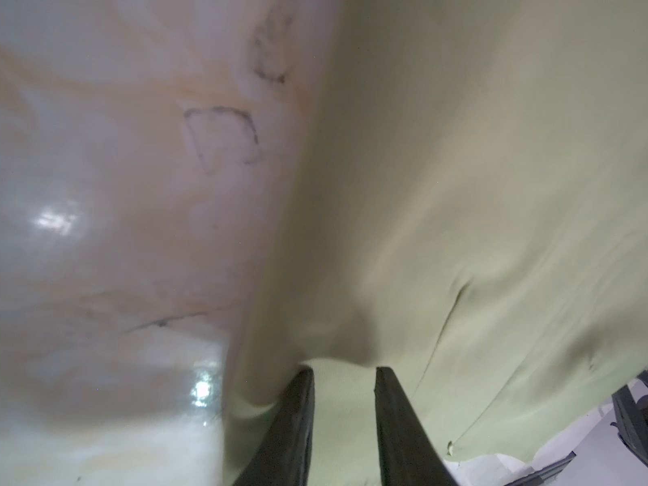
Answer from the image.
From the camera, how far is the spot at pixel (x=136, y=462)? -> Roughly 8.4 cm from the viewpoint.
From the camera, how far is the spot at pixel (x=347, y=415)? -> Roughly 11.5 cm from the viewpoint.
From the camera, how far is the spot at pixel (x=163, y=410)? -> Roughly 7.9 cm from the viewpoint.
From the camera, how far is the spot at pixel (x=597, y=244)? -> Roughly 11.4 cm from the viewpoint.
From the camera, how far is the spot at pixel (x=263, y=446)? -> Roughly 6.6 cm from the viewpoint.
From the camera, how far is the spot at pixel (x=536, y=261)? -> Roughly 10.3 cm from the viewpoint.
